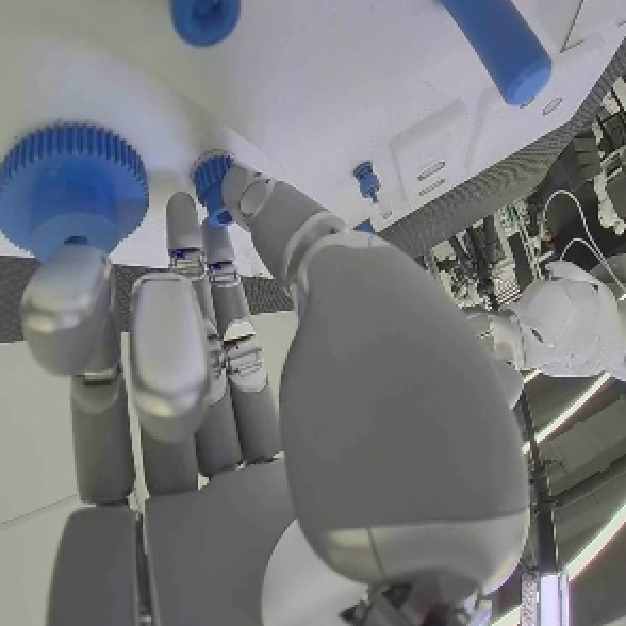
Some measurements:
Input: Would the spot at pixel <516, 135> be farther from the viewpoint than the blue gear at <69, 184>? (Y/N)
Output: Y
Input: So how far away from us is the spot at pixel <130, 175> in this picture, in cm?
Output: 8.6
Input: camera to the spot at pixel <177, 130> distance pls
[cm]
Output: 9.2
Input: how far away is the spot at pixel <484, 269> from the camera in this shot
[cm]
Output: 76.7
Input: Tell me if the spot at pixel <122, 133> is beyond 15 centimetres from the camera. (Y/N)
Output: N
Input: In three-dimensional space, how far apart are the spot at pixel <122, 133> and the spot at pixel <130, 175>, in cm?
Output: 1.3
